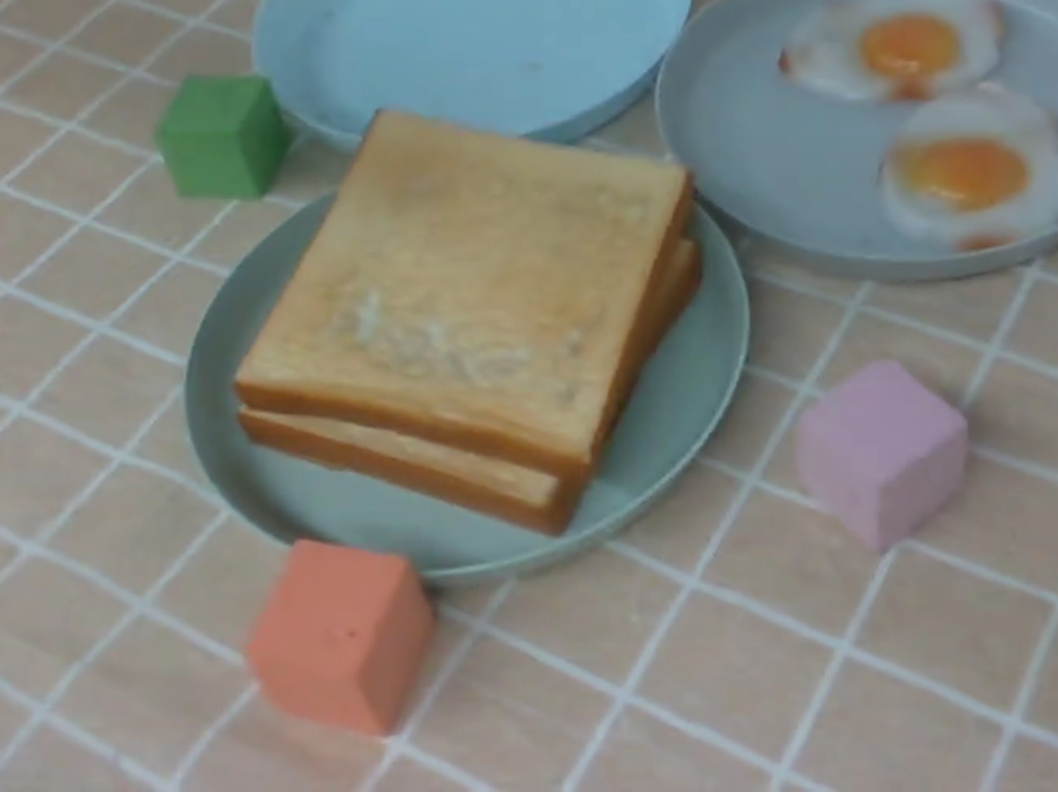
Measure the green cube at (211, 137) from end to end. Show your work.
True size: about 5.2 cm
Opposite edges: (155, 137), (290, 137)
Size in pixels = 290 - 155 = 135 px
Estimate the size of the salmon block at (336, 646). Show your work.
True size: about 4.8 cm
Opposite edges: (312, 720), (368, 551)
Size in pixels = sqrt((368 - 312)^2 + (720 - 551)^2) = 178 px
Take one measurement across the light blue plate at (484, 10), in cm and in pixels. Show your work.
True size: about 18.4 cm
Opposite edges: (256, 22), (690, 4)
Size in pixels = sqrt((690 - 256)^2 + (22 - 4)^2) = 434 px
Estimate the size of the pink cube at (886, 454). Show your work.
True size: about 4.8 cm
Opposite edges: (821, 399), (943, 504)
Size in pixels = sqrt((943 - 821)^2 + (504 - 399)^2) = 161 px
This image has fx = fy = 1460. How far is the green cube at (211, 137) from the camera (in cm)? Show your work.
Distance from the camera = focal length * true size / size in pixels = 1460 * 5.2 / 135 = 56.2 cm
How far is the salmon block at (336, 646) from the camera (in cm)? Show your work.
Distance from the camera = focal length * true size / size in pixels = 1460 * 4.8 / 178 = 39.4 cm
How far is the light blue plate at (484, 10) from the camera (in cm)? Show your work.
Distance from the camera = focal length * true size / size in pixels = 1460 * 18.4 / 434 = 61.9 cm
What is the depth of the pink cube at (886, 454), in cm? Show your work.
Distance from the camera = focal length * true size / size in pixels = 1460 * 4.8 / 161 = 43.5 cm
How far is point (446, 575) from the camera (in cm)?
41.6
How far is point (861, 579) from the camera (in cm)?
42.2
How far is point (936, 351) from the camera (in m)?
0.48
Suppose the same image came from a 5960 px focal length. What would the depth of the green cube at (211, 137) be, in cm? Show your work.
Distance from the camera = focal length * true size / size in pixels = 5960 * 5.2 / 135 = 229.6 cm
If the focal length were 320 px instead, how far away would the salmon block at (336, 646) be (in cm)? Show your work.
Distance from the camera = focal length * true size / size in pixels = 320 * 4.8 / 178 = 8.6 cm
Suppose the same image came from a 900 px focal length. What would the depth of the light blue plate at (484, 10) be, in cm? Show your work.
Distance from the camera = focal length * true size / size in pixels = 900 * 18.4 / 434 = 38.2 cm
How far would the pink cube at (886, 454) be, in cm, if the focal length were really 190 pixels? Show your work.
Distance from the camera = focal length * true size / size in pixels = 190 * 4.8 / 161 = 5.7 cm
